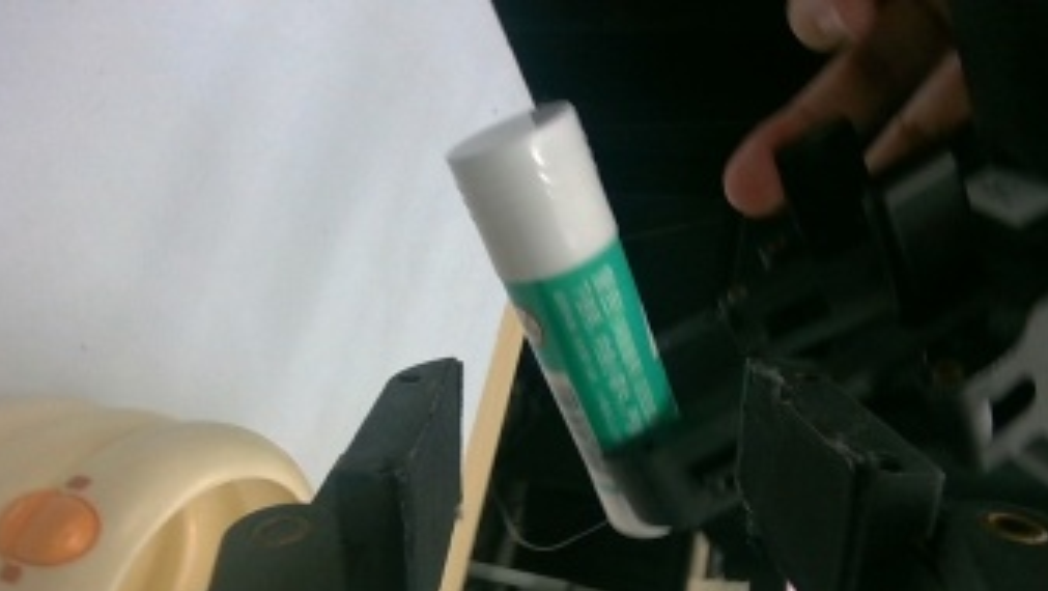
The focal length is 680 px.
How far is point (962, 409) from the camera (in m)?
0.11
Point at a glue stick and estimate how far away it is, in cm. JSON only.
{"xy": [524, 166], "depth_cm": 11.8}
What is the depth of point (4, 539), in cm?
14.9
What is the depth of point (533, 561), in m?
1.73
